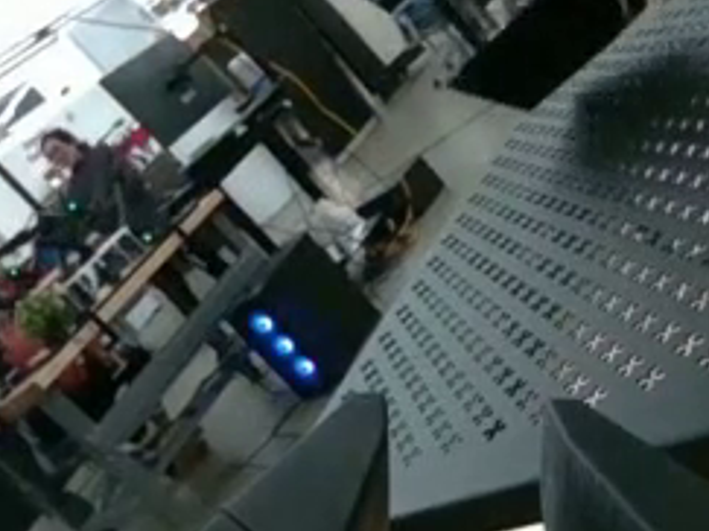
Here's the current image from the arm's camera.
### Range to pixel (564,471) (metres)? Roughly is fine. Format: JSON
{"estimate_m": 0.1}

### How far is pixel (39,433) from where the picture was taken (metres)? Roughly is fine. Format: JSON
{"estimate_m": 3.5}

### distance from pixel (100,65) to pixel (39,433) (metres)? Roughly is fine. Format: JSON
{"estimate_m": 1.4}

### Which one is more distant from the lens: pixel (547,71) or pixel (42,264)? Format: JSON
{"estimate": "pixel (42,264)"}

